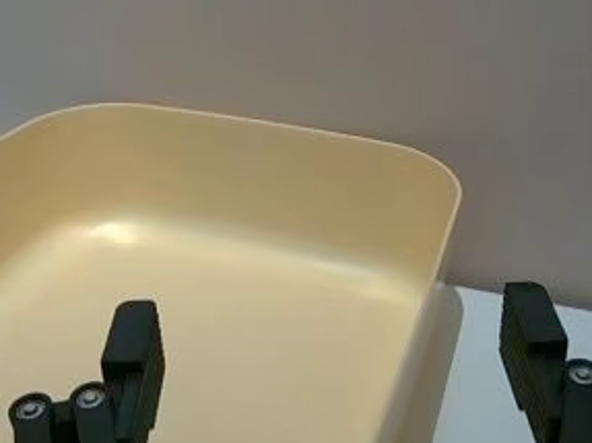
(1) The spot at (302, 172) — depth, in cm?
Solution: Around 45.0 centimeters
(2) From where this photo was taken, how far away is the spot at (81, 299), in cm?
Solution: Around 44.4 centimeters
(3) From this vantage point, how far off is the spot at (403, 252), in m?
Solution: Around 0.447 meters
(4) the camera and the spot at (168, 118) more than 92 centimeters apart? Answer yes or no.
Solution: No
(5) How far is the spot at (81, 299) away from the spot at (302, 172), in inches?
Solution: Around 5.4 inches
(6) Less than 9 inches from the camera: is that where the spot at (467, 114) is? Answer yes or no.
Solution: No
